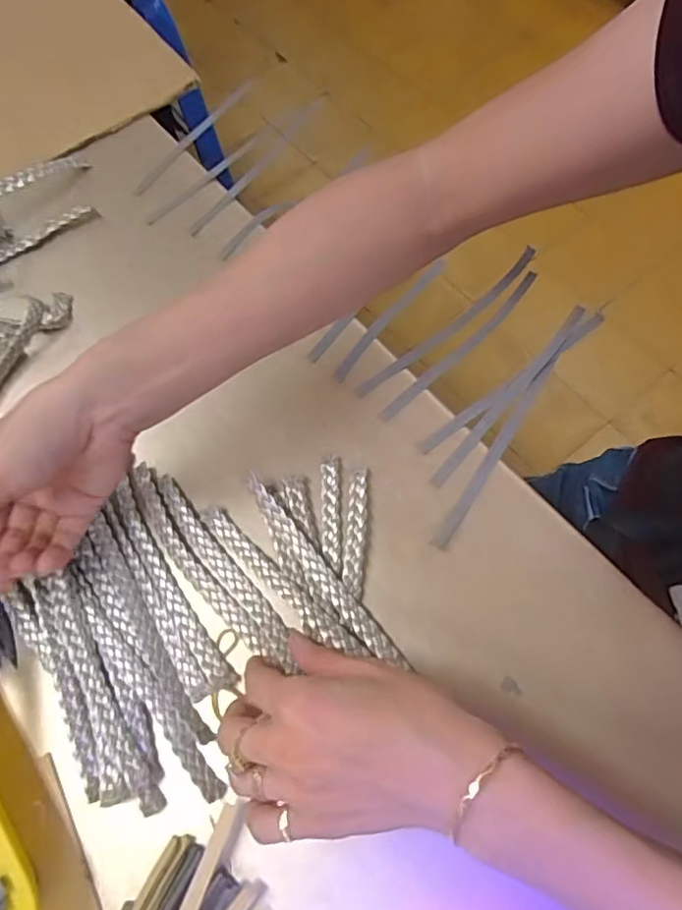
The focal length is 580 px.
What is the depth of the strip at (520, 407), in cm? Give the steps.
Opposite edges: (596, 310), (434, 546)
Physical size: about 19.7 cm
Apparent size = sqrt((596 - 434)^2 + (546 - 310)^2) = 286 px
Depth = focal length * physical size / apparent size = 580 * 19.7 / 286 = 40.0 cm
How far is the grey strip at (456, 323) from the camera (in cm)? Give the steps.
Opposite edges: (361, 397), (535, 252)
Physical size: about 16.4 cm
Apparent size = sqrt((535 - 361)^2 + (397 - 252)^2) = 226 px
Depth = focal length * physical size / apparent size = 580 * 16.4 / 226 = 42.1 cm
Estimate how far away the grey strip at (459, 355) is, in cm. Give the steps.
Opposite edges: (385, 420), (536, 276)
Physical size: about 15.3 cm
Apparent size = sqrt((536 - 385)^2 + (420 - 276)^2) = 209 px
Depth = focal length * physical size / apparent size = 580 * 15.3 / 209 = 42.5 cm
